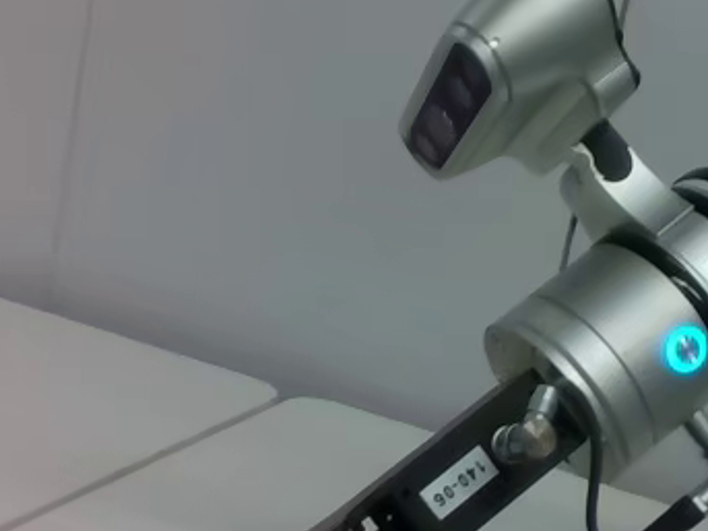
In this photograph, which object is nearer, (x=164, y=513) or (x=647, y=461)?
(x=164, y=513)

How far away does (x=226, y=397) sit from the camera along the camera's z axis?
0.854 meters

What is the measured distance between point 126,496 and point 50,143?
397 millimetres

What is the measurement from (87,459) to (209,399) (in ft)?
0.506

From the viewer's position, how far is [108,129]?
0.960 meters

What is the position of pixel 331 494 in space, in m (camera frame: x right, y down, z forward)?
(-0.013, 0.132, 0.722)

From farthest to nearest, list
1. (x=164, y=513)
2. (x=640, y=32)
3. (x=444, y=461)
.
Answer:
(x=640, y=32) → (x=164, y=513) → (x=444, y=461)

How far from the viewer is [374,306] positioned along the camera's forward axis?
90.5 centimetres

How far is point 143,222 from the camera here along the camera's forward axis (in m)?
0.961

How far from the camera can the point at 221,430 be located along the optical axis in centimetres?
79.5

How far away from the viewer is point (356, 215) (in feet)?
2.958

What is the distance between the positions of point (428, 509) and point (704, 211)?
0.142m

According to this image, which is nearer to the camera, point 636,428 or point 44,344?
point 636,428

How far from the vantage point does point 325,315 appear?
919 mm

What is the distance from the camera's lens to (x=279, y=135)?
0.914 m

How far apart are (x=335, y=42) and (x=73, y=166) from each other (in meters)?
0.231

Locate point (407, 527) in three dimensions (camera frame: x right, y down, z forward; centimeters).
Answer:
(1.6, 8.0, 38.3)
